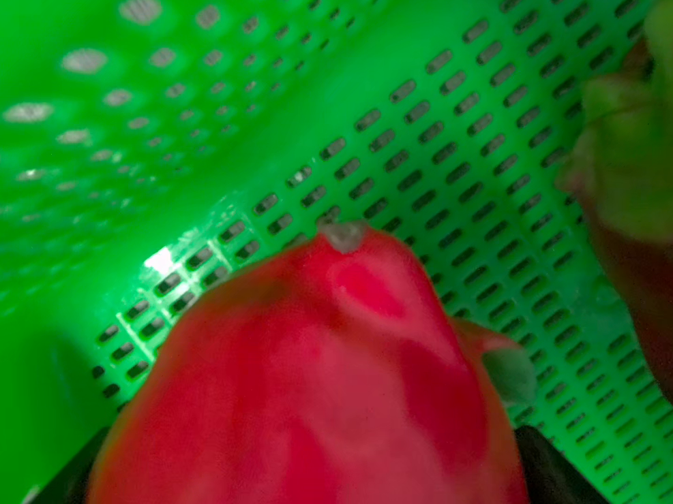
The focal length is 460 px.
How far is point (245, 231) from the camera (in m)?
0.124
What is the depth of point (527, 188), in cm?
12.4
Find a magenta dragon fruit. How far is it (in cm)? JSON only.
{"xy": [307, 413], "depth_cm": 6.3}
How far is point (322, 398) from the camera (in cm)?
6.4
